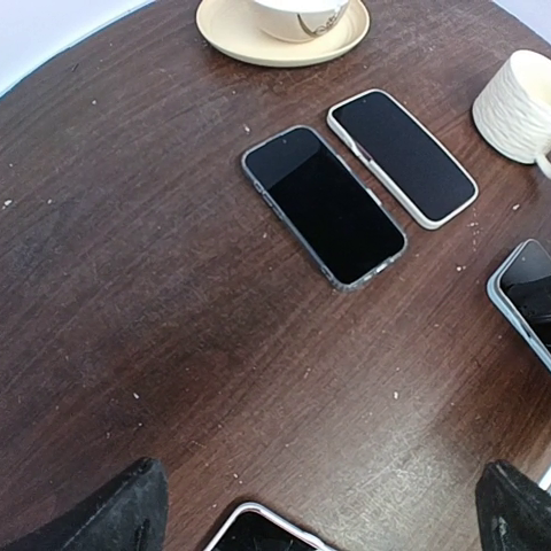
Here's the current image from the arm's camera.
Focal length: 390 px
Mirror this picture across its vertical midline: is the ribbed cream mug @ x=527, y=108 now right or left of centre?

Left.

Which way in the image would the white-rimmed phone @ x=254, y=527 need to slide to cover the ribbed cream mug @ x=527, y=108, left or right?

Right.

Suppose the photo is turned upside down. Does the white-rimmed phone @ x=254, y=527 end up nearer the bottom than the ribbed cream mug @ x=527, y=108?

No.

If you index the photo as a matrix with rows counted from the top, does the white-rimmed phone @ x=254, y=527 sit in an earlier row than the ribbed cream mug @ x=527, y=108?

No.

